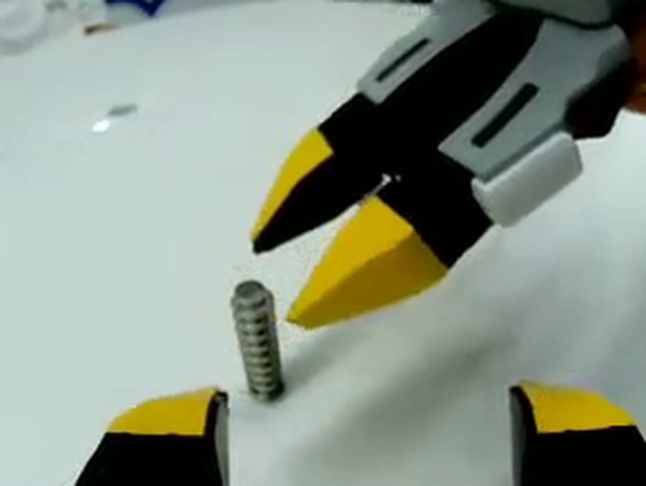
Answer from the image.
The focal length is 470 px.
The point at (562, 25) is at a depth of 0.12 meters.
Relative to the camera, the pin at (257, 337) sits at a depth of 0.18 meters.
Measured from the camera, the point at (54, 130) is 0.44 meters away.
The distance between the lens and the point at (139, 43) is 0.77 meters.
